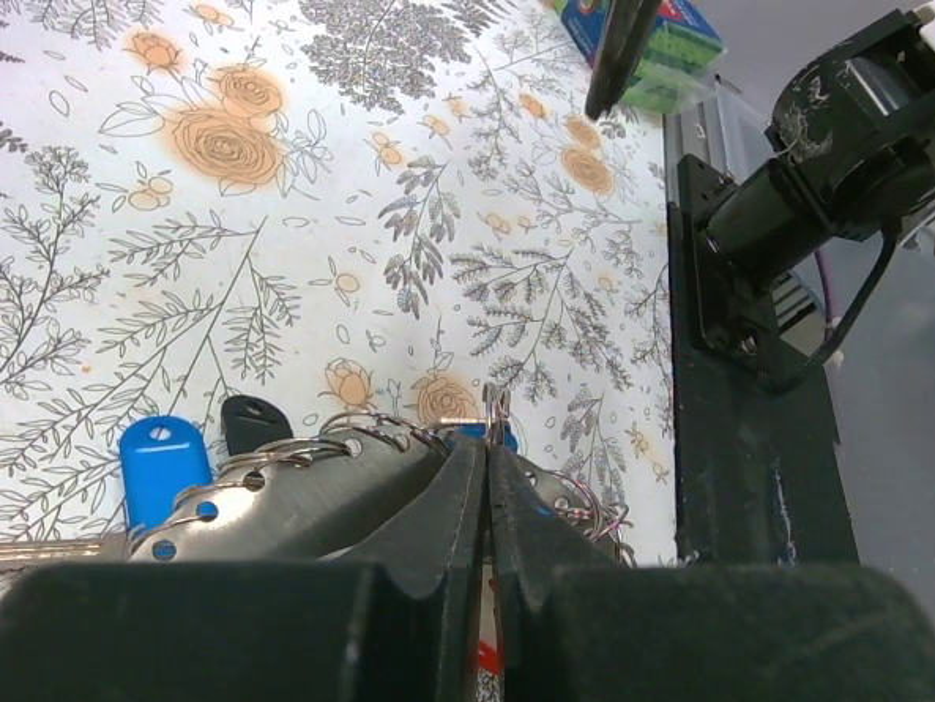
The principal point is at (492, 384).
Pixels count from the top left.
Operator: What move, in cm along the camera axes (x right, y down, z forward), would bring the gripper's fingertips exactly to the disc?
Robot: (-4.9, 0.8, -1.0)
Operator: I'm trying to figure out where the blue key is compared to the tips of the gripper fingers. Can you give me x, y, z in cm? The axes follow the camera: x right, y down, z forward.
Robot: (-9.1, 0.4, 2.2)
